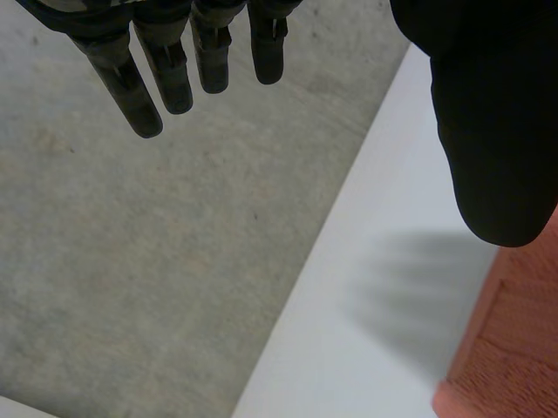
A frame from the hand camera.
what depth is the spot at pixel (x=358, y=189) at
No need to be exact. Approximately 47 centimeters.
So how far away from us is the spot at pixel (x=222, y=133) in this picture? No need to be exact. 52 centimeters.
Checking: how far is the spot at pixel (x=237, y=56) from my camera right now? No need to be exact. That's 53 centimeters.
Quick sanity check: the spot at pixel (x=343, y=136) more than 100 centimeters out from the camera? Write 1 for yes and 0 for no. 0
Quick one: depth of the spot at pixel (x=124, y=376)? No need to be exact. That's 48 centimeters.
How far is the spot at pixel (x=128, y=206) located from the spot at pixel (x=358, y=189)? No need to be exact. Close to 32 centimeters.
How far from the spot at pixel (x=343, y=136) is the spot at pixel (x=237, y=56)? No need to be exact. I'd say 21 centimeters.
